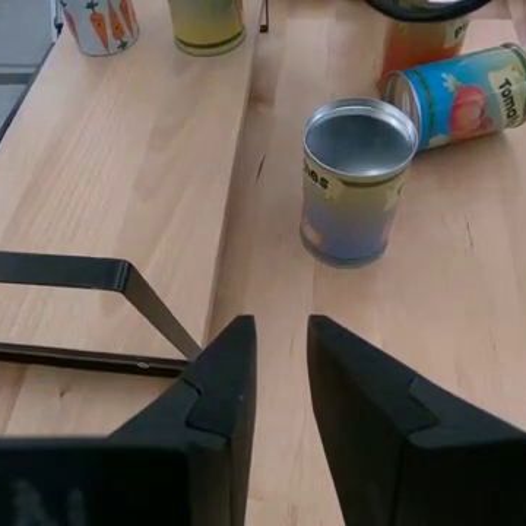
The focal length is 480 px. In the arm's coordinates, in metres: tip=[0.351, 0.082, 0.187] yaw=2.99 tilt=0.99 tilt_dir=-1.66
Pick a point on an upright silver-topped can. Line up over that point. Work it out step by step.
Upright silver-topped can: pixel (358, 176)
Where the gripper would land: (294, 498)
Error right in the picture ≈ 0.047 m
Error up in the picture ≈ 0.149 m
Picture right, in the arm's axes = (cos(yaw), sin(yaw)) = (cos(2.99), sin(2.99)) = (-0.989, 0.151)
Picture up, in the arm's axes = (-sin(yaw), cos(yaw)) = (-0.151, -0.989)
Move = error right * picture right + error up * picture up = 0.047 * (-0.989, 0.151) + 0.149 * (-0.151, -0.989) = (-0.069, -0.140) m
New position = tip + move = (0.351, 0.082) + (-0.069, -0.140) = (0.282, -0.058) m
Length of the move = sqrt((-0.069)^2 + (-0.140)^2) = 0.156 m
Lined up before moving (within 0.02 m)? 0.156 >= 0.02, so no
